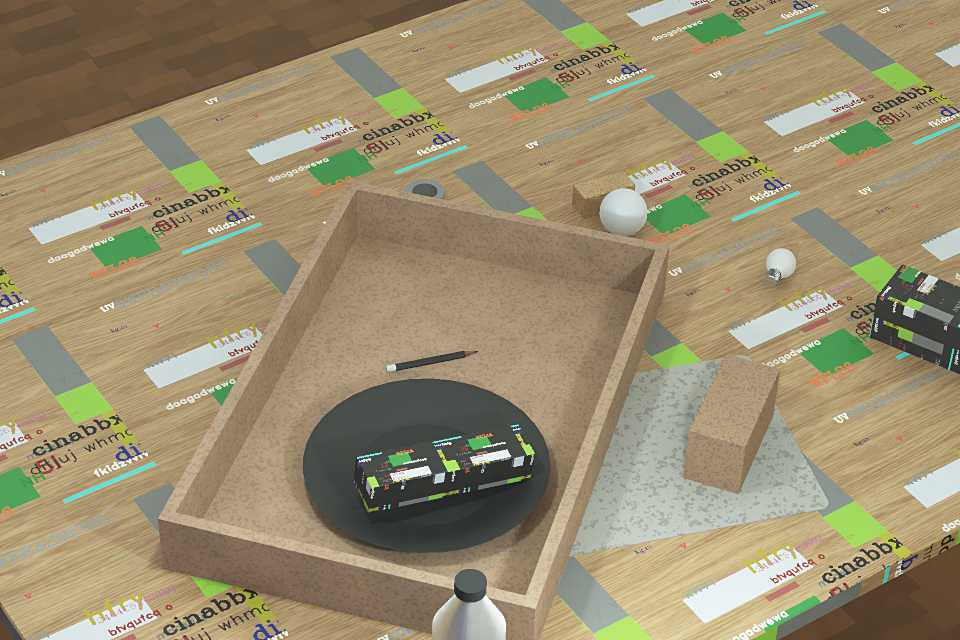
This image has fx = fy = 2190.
range delta pixel (905,62) minus the plate at (411,425) (m) = 0.59
range delta pixel (804,59) minus pixel (598,587) (m) = 0.75
the box at (731,423) distance to camera (m) = 2.37
